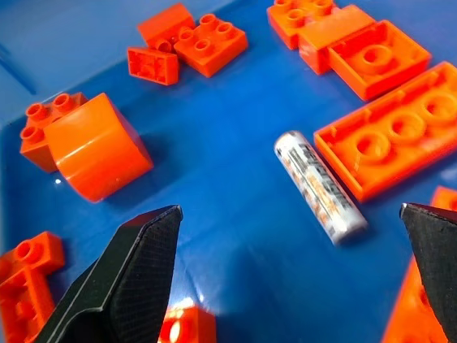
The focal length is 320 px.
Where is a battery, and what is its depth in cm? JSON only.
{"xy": [321, 185], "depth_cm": 12.0}
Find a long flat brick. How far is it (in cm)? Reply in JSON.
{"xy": [407, 125], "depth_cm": 12.8}
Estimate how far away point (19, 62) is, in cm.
18.2
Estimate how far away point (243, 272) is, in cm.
12.1
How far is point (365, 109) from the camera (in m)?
0.129
